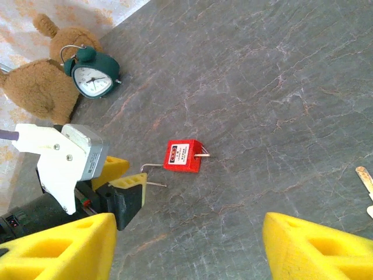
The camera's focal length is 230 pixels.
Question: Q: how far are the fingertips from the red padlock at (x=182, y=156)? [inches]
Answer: About 8 in straight-line.

